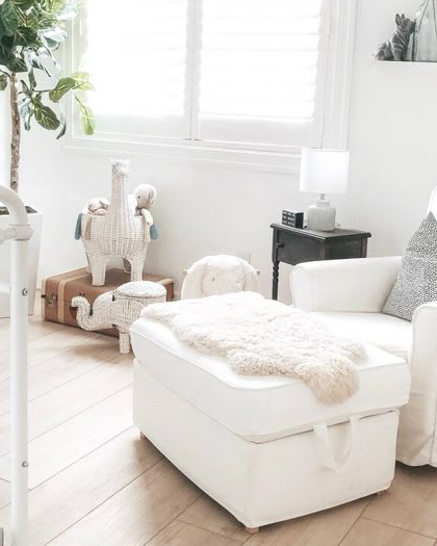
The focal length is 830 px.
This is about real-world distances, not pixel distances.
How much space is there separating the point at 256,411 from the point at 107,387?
1.25 m

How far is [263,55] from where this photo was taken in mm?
4016

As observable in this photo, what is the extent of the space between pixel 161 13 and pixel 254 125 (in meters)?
0.78

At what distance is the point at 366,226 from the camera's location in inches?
155

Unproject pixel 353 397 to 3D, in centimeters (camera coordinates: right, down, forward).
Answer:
(39, 36, 246)

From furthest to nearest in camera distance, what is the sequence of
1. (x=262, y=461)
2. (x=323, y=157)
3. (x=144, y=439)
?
1. (x=323, y=157)
2. (x=144, y=439)
3. (x=262, y=461)

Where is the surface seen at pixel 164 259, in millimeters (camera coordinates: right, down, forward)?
(-294, -74, 4521)

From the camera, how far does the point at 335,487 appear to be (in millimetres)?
2526

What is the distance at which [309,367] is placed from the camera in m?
2.41

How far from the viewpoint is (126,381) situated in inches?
138

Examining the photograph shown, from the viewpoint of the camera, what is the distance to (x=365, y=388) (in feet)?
8.17

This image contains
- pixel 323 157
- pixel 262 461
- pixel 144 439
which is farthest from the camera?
pixel 323 157

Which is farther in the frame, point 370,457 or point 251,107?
point 251,107

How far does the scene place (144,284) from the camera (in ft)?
12.7

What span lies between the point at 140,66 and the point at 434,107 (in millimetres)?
1552

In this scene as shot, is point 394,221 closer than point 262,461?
No

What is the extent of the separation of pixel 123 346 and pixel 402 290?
135 cm

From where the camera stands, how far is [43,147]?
476 centimetres

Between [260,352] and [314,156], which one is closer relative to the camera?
[260,352]

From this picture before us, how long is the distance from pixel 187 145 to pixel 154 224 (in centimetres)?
45

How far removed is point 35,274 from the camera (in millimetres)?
4435

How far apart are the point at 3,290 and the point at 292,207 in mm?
1489

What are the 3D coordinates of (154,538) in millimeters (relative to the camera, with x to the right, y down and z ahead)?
(-183, 753, 2364)
